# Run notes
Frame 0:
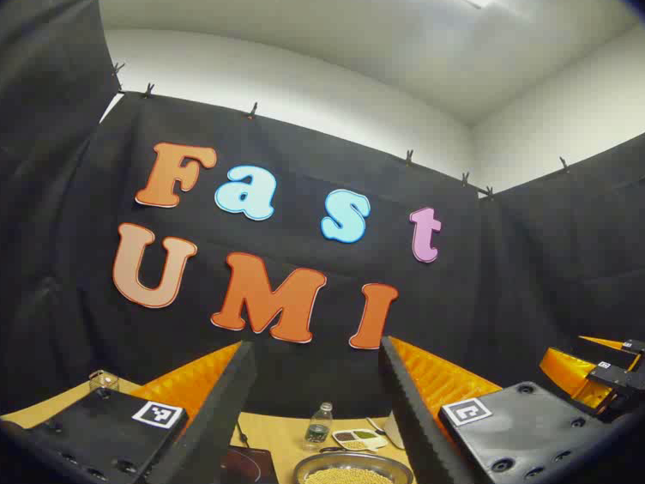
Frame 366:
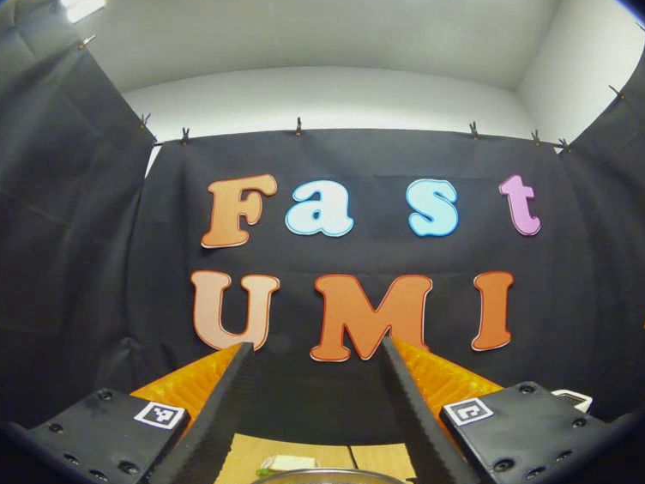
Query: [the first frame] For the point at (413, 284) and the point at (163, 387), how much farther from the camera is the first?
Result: 36 in
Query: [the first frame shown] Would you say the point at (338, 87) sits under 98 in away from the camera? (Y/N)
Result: Y
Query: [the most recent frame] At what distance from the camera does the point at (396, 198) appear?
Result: 25 in
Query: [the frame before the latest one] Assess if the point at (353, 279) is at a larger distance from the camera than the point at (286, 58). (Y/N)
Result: N
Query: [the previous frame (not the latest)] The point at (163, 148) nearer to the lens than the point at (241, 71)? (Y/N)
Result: Y
